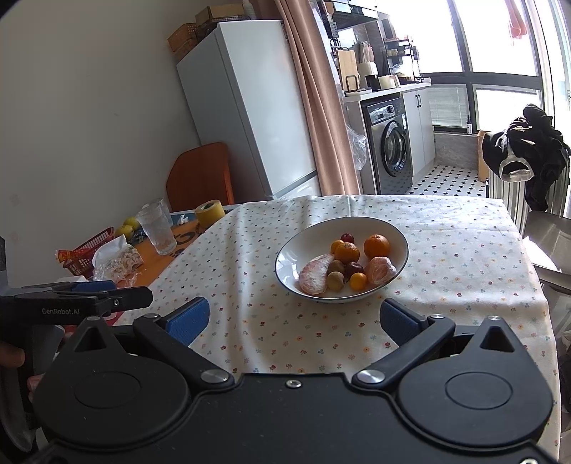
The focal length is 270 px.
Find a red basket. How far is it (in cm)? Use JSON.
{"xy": [82, 266], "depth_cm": 64.1}
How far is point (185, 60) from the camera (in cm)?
112.8
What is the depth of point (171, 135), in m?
1.340
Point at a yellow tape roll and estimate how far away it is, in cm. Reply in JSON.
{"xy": [209, 211], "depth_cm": 71.3}
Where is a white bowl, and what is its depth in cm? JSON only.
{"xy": [312, 242], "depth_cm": 47.5}
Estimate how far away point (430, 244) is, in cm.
41.4
